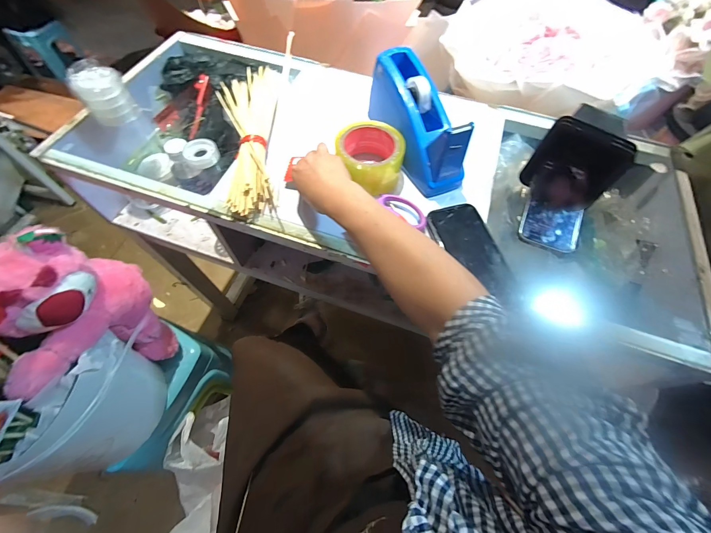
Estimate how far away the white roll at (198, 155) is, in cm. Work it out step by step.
Edges: (182, 154), (220, 155)
Physical size across the view ≈ 6.1 cm
Size in the image = √((220 - 182)² + (155 - 154)²) = 38 px
Focal length ≈ 310 px
Distance = focal length · physical size / size in the image = 310 · 6.1 / 38 = 49.8 cm
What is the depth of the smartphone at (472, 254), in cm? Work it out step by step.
Edges: (428, 213), (517, 299)
Physical size across the view ≈ 16.4 cm
Size in the image = √((517 - 428)² + (299 - 213)²) = 124 px
Distance = focal length · physical size / size in the image = 310 · 16.4 / 124 = 41.0 cm
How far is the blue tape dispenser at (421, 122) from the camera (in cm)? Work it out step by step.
Edges: (373, 69), (462, 179)
Physical size across the view ≈ 21.5 cm
Size in the image = √((462 - 373)² + (179 - 69)²) = 141 px
Distance = focal length · physical size / size in the image = 310 · 21.5 / 141 = 47.3 cm
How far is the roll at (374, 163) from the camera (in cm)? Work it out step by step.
Edges: (374, 120), (375, 197)
Physical size across the view ≈ 11.5 cm
Size in the image = √((375 - 374)² + (197 - 120)²) = 77 px
Distance = focal length · physical size / size in the image = 310 · 11.5 / 77 = 46.3 cm
